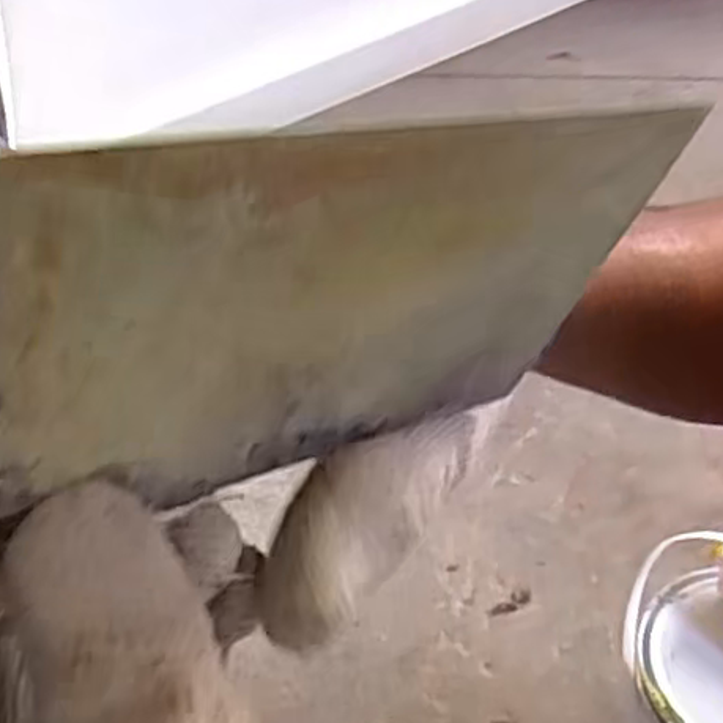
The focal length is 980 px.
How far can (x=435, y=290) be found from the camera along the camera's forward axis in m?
0.180

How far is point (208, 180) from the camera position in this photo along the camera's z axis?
5.16 inches

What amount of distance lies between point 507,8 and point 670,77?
37.46 inches

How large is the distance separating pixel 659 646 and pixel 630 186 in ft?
1.607

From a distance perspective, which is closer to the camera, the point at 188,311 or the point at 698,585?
the point at 188,311

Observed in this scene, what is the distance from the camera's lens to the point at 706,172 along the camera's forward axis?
5.128 ft

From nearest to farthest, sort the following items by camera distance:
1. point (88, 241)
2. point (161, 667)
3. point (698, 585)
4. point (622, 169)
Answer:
point (88, 241), point (161, 667), point (622, 169), point (698, 585)

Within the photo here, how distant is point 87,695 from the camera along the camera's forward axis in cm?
15.0

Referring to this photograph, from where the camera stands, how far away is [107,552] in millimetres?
154

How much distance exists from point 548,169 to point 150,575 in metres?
0.095

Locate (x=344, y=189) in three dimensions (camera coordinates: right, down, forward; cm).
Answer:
(-0.3, -2.6, 14.7)

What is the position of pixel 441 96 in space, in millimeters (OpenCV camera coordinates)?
(158, -521, 1870)

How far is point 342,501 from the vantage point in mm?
183

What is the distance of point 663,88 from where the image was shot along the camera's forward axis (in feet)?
6.609

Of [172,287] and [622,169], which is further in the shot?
[622,169]

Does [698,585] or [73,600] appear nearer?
[73,600]

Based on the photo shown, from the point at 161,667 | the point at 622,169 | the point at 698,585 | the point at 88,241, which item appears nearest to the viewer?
the point at 88,241

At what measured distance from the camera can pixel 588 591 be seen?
0.844 m

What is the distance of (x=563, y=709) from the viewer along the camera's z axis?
77.0 centimetres

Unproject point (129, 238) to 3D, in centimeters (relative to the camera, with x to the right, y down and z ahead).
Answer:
(-3.0, -1.6, 12.9)

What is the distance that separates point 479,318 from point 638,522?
0.778 m

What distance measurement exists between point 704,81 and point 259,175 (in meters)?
2.132
